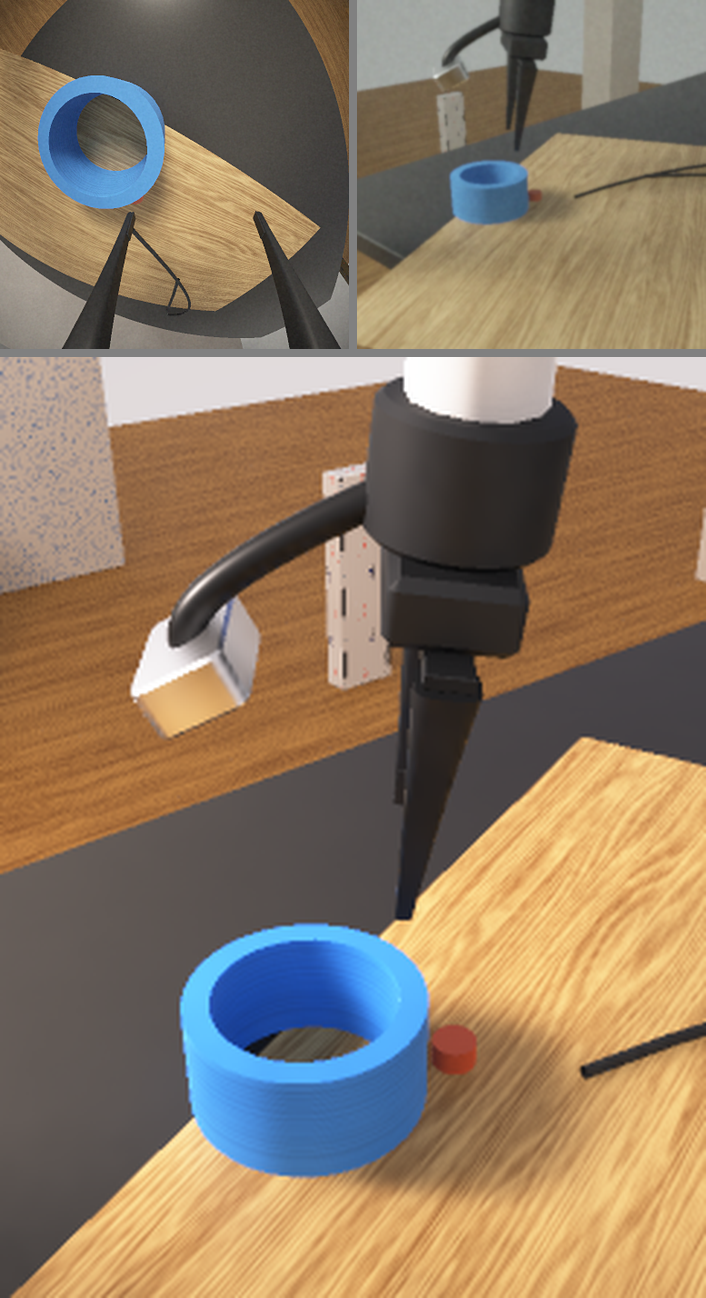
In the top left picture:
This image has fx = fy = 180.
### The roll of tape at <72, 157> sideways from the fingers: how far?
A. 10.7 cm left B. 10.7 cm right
A.

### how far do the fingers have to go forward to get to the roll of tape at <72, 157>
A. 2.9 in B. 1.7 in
B.

